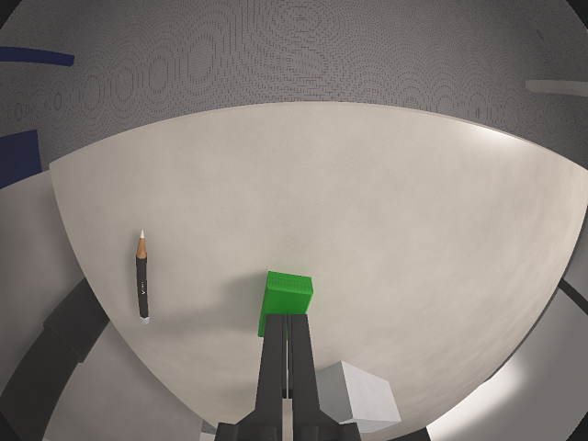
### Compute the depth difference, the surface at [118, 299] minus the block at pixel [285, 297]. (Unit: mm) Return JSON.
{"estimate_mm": 22}

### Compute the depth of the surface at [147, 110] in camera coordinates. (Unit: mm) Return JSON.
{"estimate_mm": 655}

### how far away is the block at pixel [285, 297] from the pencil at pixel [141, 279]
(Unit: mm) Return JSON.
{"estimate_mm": 93}

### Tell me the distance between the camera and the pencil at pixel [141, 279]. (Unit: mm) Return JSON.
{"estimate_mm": 112}

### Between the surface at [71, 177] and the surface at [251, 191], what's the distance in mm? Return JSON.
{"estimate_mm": 132}

